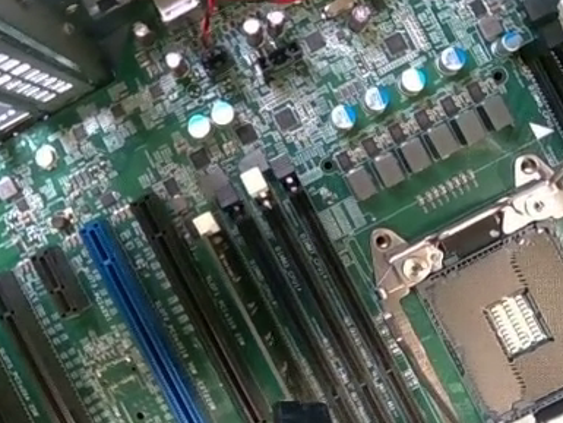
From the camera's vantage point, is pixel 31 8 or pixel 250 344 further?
pixel 250 344

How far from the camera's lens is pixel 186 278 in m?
0.197

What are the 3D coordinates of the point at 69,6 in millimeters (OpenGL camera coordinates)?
(-68, 66, -180)

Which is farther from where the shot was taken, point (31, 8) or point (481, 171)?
point (481, 171)

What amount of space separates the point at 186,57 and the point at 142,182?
47mm

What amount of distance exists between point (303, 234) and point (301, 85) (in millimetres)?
53

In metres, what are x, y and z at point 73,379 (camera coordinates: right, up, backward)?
(-0.077, -0.062, -0.210)

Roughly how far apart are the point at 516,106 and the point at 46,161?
0.552 feet

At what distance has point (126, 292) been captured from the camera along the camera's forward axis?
197 millimetres

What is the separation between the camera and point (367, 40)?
0.665 feet

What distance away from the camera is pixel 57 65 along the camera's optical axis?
0.557 feet

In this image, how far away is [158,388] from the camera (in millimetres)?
210

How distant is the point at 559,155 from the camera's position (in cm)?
20.4

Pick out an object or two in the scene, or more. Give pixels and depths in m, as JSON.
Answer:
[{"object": "motherboard", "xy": [271, 122], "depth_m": 0.205}]

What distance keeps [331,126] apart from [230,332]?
81 millimetres

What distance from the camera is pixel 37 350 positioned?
20.4 centimetres

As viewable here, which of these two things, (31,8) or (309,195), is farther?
(309,195)

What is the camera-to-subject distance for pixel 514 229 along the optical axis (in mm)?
204
